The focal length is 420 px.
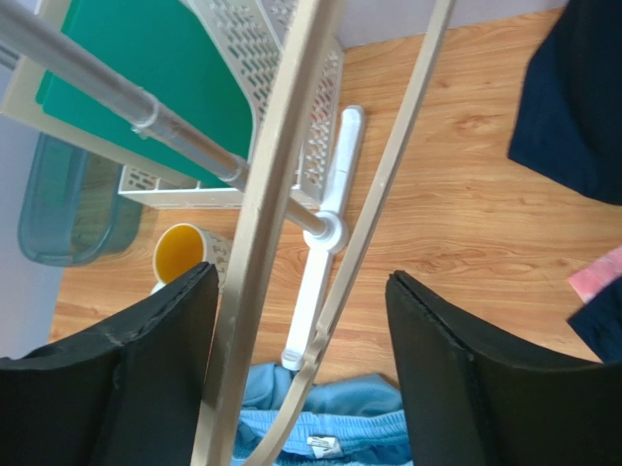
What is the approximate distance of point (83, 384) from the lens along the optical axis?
61 mm

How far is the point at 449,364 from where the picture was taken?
85 millimetres

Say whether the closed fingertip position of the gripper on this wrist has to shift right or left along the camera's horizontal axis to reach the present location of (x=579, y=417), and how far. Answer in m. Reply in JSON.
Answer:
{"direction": "right", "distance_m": 0.035}

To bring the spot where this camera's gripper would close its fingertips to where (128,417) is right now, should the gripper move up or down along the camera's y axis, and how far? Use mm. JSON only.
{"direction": "down", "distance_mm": 18}

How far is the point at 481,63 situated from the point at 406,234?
253 millimetres

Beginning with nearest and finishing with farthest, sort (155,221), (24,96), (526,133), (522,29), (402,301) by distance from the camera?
(402,301) < (24,96) < (526,133) < (522,29) < (155,221)

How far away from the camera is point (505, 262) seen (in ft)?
1.615

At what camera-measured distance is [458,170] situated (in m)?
0.540

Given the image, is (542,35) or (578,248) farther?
(542,35)

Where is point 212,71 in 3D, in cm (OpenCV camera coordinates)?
(-13.3, -21.8, 55.9)

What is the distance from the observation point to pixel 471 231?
1.691 feet

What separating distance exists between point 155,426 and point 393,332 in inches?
3.10

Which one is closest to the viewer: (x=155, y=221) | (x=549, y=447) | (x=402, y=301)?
(x=549, y=447)

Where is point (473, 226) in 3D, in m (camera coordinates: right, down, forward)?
(0.199, -0.008, 0.516)

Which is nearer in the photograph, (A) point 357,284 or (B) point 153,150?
(B) point 153,150

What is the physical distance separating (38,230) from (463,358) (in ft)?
2.915

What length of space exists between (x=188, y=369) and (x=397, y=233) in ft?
1.526

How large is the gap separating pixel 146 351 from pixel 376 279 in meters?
0.481

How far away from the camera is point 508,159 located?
0.517 metres

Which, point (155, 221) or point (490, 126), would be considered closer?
point (490, 126)

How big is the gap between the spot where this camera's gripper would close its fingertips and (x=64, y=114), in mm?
387

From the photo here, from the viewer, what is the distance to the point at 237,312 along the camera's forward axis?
0.118 m

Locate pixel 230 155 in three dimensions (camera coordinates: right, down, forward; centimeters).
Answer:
(-6.6, -6.4, 34.2)

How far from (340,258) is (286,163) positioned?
46.5cm

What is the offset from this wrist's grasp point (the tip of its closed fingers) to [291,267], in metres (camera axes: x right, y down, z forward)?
(-0.024, 0.033, 0.453)

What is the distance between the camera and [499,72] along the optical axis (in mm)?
548

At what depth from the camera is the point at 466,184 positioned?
53.1 centimetres
